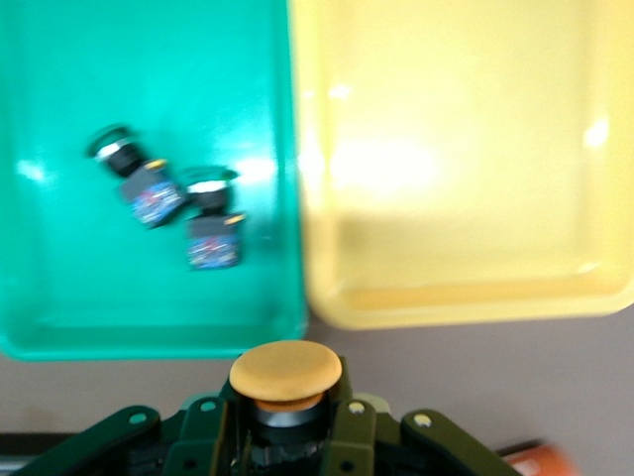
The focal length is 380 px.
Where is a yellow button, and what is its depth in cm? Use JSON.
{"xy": [284, 371], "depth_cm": 13.1}
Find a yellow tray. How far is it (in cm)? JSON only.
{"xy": [468, 126], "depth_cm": 30.6}
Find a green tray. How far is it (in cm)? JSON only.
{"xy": [192, 73], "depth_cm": 30.4}
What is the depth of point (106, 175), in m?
0.31
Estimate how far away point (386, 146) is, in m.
0.31
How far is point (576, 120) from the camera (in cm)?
30.5
